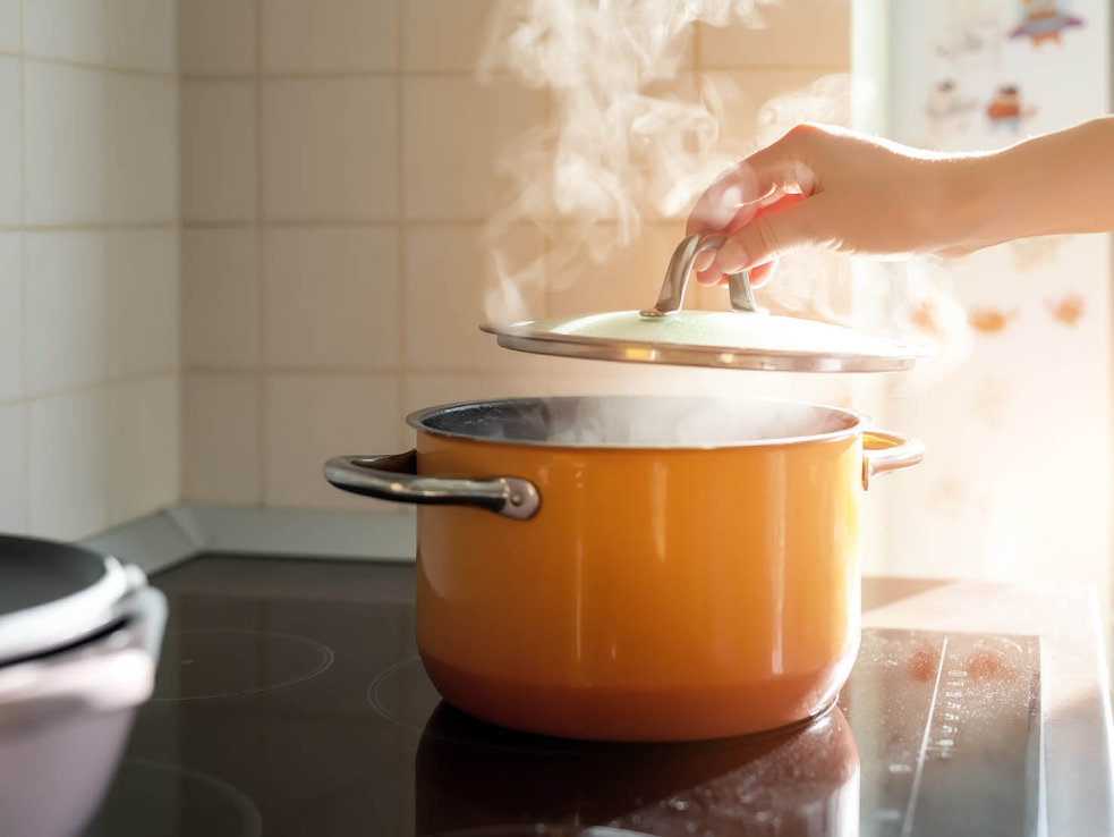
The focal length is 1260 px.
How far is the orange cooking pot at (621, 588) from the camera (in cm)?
67.7
